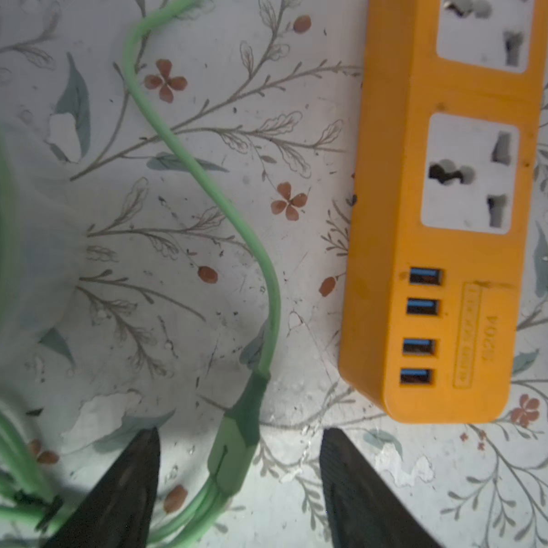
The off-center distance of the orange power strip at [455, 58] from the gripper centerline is 6 cm right.
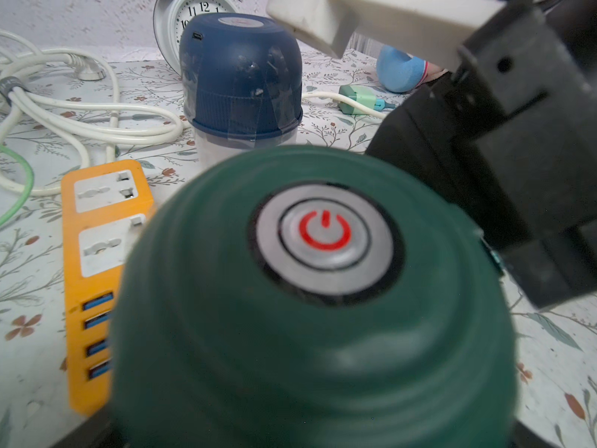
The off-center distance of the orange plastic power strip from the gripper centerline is 13 cm left.
